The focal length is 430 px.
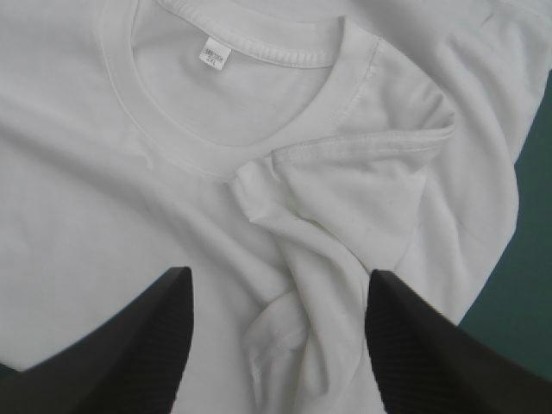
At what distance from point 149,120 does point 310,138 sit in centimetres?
10.6

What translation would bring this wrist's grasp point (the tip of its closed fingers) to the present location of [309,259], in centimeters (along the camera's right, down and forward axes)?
(1.9, 1.0, 12.4)

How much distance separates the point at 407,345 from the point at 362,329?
153 millimetres

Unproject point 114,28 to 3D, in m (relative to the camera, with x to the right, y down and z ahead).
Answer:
(-0.105, -0.104, 0.282)

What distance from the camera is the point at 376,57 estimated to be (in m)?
0.258

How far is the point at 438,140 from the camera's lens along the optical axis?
236 mm

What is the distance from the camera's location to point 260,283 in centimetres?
26.9

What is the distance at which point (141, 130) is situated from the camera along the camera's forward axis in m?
0.282

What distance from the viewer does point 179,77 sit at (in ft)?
0.912

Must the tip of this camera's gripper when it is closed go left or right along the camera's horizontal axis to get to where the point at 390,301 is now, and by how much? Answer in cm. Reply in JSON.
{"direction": "right", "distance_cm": 2.6}

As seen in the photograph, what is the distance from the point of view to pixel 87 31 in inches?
11.18

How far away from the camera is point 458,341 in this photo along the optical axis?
0.082 m

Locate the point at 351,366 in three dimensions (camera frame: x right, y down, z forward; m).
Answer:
(0.041, 0.096, 0.229)

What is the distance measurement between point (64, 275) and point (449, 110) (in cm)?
26.9

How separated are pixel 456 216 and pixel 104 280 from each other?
0.230m

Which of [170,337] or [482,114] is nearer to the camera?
[170,337]

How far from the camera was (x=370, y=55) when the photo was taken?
25.8 centimetres

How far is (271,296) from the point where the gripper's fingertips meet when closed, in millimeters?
150

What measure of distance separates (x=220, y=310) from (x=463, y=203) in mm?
166

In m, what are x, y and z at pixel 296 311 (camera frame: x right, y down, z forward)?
(0.013, 0.076, 0.258)

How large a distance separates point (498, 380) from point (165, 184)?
24.0 cm

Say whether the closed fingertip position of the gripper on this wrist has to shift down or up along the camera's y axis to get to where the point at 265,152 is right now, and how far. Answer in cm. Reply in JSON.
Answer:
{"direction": "up", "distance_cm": 5.4}

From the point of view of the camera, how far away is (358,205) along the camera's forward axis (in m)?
0.254

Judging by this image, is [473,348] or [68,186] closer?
[473,348]

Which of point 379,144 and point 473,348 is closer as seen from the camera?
point 473,348
